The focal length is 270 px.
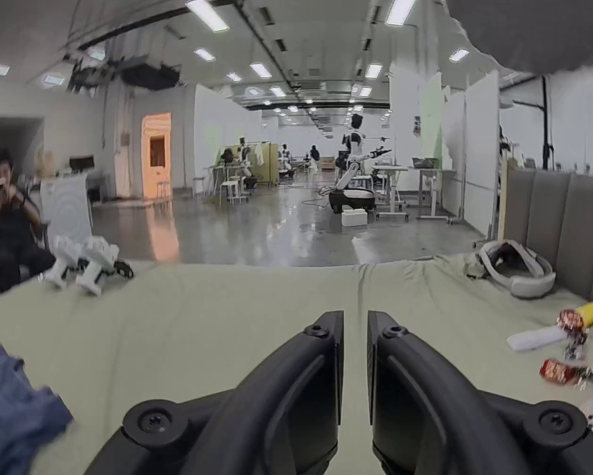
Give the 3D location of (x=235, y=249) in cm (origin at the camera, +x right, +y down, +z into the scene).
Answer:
(-66.4, 13.6, 288.3)

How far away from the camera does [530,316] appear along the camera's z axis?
0.468m

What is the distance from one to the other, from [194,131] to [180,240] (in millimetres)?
4283

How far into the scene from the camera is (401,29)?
15.148 ft

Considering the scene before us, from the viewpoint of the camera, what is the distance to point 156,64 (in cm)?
523.3

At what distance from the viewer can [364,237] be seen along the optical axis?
296.4 centimetres

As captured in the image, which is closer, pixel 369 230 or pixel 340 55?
pixel 369 230

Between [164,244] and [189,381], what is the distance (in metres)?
3.075

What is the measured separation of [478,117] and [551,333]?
2.832 meters

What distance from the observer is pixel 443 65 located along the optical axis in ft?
17.334

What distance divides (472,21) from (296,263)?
2.111 m

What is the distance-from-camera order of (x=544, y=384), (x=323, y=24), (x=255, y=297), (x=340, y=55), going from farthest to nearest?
(x=340, y=55), (x=323, y=24), (x=255, y=297), (x=544, y=384)

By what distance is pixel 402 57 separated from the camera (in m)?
4.826

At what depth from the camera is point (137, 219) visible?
180.19 inches

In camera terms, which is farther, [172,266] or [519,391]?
[172,266]

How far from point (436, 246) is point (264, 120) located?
6077 mm

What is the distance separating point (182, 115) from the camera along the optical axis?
6.430m

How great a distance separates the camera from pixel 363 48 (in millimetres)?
5804

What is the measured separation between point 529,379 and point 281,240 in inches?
113.26

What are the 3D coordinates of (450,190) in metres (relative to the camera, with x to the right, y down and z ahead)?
(2.244, -0.666, 3.462)

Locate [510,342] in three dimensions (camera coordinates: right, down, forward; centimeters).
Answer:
(42.5, 23.9, 41.4)

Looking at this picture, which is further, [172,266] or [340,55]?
[340,55]

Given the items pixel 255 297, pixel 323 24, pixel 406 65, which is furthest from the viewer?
pixel 323 24
